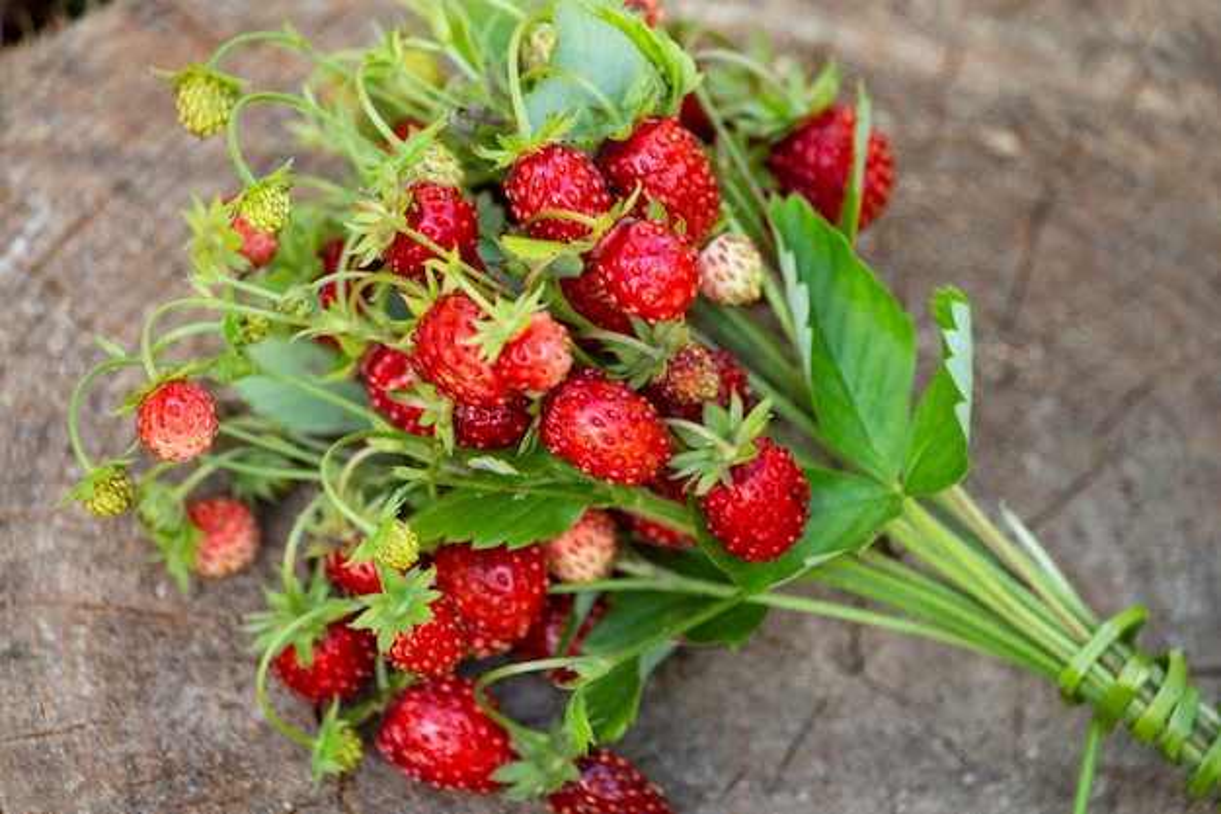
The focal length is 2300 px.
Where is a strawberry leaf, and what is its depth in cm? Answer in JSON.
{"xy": [847, 342], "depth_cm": 28.5}
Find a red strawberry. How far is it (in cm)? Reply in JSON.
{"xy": [445, 736], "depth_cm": 27.1}
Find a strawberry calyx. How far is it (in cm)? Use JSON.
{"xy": [718, 442], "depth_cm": 25.5}
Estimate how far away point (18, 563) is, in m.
0.279
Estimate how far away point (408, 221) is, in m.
0.256
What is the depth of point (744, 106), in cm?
29.5
